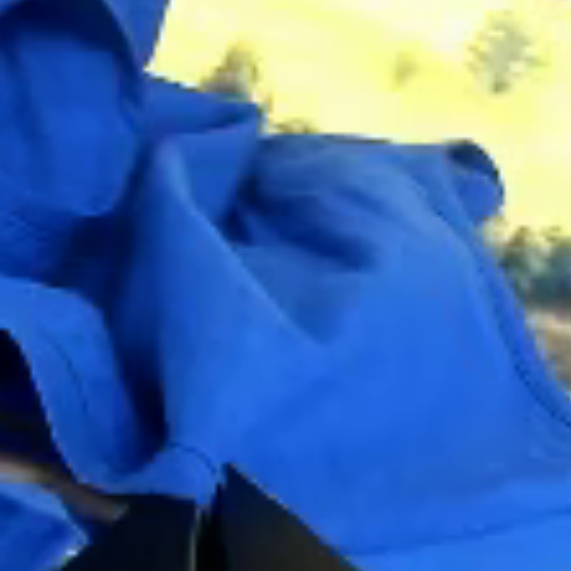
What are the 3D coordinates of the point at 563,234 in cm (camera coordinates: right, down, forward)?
(9.5, -1.7, 41.5)

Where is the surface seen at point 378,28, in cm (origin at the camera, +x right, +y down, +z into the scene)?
(3.1, -8.6, 40.5)

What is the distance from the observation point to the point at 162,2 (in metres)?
0.405

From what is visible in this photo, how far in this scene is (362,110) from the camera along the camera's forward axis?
40.6 cm

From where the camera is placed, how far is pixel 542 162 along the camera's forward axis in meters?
0.412

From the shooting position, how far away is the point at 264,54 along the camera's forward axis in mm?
406

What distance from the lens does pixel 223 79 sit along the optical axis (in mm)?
406

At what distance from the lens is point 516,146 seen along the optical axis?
0.410 metres

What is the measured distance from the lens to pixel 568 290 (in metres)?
0.416

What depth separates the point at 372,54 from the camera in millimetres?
406

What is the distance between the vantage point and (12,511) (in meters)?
0.401
